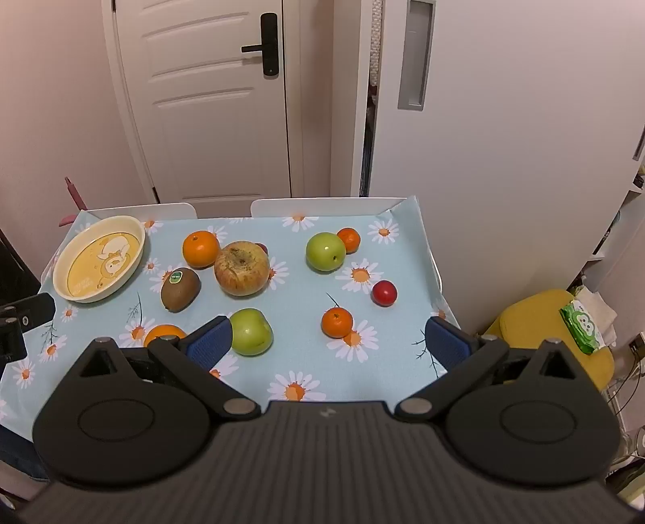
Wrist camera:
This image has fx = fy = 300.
Q1. What distance is there between the spot at pixel <384, 339> and the spot at pixel <559, 311>, in cm? Round it.
A1. 77 cm

Q2. Length of the straight line joining the spot at pixel <274, 233> and the spot at pixel <274, 294>, in cm? Round it.
A2. 13 cm

Q3. Which one is closer to the lens, the spot at pixel <559, 311> or the spot at pixel <274, 294>, in this image?
A3. The spot at pixel <274, 294>

Q4. What's the range from the camera to the spot at pixel <243, 229>, in cm? Round it.
A4. 50 cm

Q5. between the spot at pixel <299, 321> and the spot at pixel <360, 257> which is further from camera
A5. The spot at pixel <360, 257>

